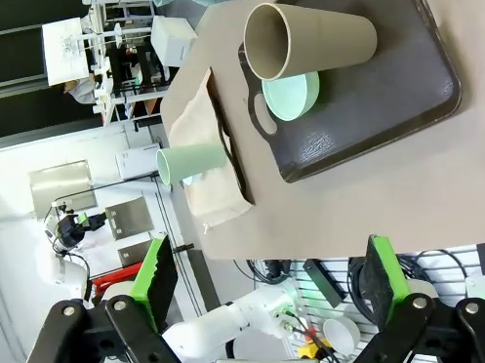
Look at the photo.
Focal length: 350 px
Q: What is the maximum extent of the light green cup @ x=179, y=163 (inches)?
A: 6.4 inches
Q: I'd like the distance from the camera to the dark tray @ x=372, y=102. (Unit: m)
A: 0.471 metres
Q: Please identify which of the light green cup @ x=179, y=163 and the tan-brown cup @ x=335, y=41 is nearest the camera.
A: the tan-brown cup
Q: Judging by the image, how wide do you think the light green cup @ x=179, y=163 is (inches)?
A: 2.8 inches
